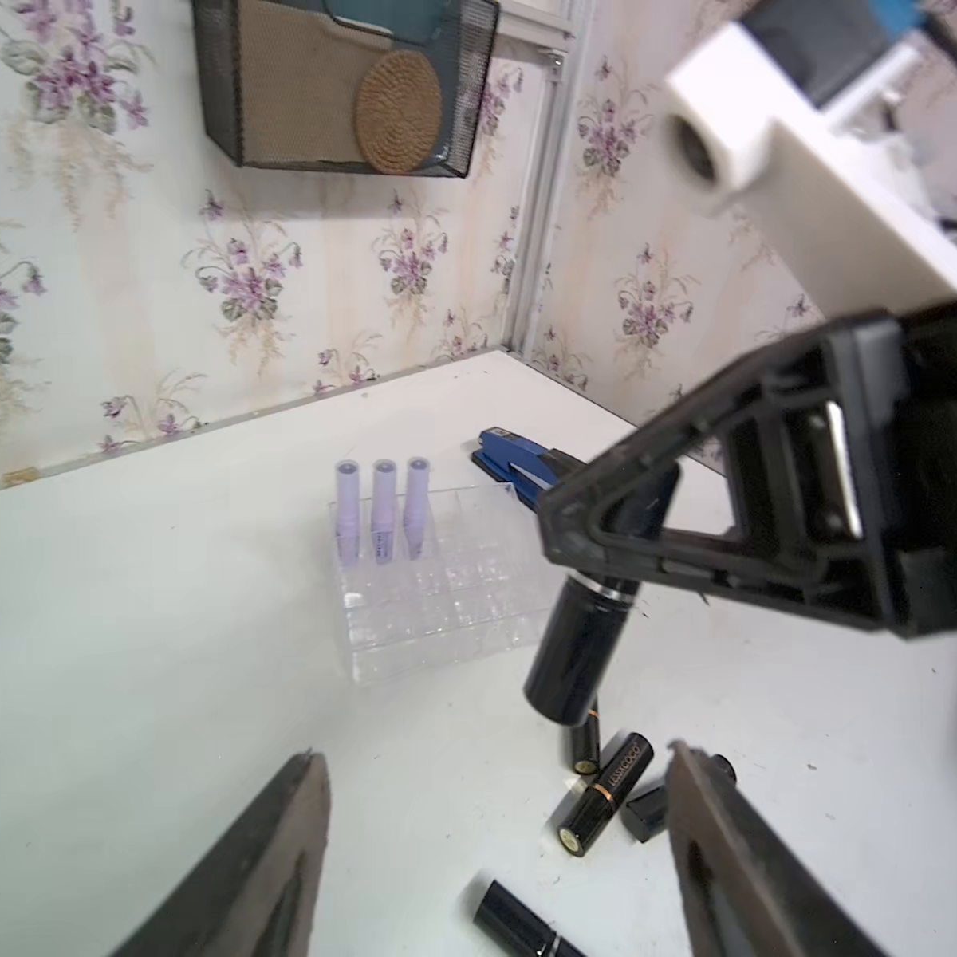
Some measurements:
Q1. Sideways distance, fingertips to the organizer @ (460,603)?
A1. 33 mm left, roughly.

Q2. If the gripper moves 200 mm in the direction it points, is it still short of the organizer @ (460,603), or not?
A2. Yes.

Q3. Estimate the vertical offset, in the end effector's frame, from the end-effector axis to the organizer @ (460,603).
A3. Move 194 mm down.

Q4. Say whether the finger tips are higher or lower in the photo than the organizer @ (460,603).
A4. In the photo, the finger tips appear lower than the organizer @ (460,603).

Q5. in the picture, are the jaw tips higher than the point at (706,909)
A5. Yes.

